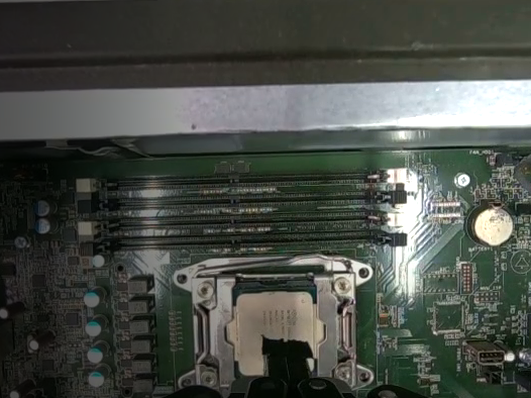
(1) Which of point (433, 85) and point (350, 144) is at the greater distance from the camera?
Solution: point (350, 144)
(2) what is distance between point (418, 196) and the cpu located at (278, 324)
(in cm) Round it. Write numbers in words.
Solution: ten centimetres
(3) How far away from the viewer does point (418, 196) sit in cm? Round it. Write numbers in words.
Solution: twenty-one centimetres
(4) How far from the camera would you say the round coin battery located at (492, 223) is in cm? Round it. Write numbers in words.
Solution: twenty-one centimetres
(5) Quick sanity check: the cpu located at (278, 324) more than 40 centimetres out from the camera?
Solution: no
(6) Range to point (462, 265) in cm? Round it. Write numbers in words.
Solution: twenty-one centimetres
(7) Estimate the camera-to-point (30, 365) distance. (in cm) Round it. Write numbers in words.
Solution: twenty-one centimetres
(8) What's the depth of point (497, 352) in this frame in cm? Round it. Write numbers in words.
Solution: twenty centimetres
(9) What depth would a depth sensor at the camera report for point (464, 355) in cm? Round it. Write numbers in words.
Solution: twenty-one centimetres
